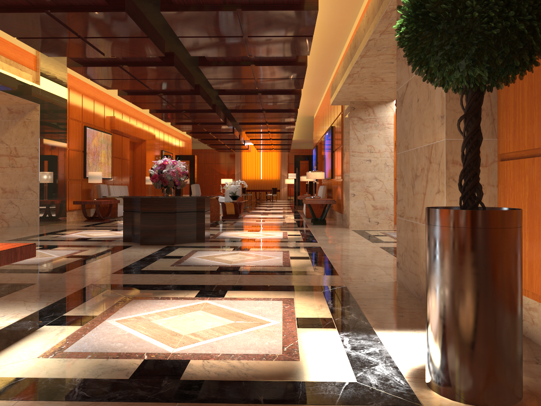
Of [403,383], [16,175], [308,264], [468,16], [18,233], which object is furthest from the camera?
[16,175]

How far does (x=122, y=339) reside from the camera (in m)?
2.70

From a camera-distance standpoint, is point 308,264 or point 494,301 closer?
point 494,301

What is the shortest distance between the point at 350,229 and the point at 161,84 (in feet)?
17.9

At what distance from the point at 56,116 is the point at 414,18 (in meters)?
11.0

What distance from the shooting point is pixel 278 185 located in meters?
34.6

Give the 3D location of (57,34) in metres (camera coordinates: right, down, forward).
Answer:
(-3.35, -2.36, 7.38)

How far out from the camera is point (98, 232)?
9014mm

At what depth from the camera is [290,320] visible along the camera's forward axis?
309cm

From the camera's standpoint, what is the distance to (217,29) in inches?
281

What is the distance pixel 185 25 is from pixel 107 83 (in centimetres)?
462

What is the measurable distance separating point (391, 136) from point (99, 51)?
19.8 ft

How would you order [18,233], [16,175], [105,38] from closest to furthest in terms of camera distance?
[105,38] → [18,233] → [16,175]

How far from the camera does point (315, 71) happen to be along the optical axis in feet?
43.7

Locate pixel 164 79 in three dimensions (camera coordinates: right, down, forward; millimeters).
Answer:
(-2362, -2333, 10438)

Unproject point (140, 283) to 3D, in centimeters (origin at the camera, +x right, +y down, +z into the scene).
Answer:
(-119, 90, 428)

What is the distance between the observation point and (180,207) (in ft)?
23.8

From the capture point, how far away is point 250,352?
97.5 inches

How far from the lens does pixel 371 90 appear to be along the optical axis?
352 inches

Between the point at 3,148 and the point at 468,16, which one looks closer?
the point at 468,16

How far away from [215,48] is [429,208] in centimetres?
673

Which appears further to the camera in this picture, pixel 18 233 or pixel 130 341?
pixel 18 233

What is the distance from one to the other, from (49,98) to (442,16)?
1091 cm
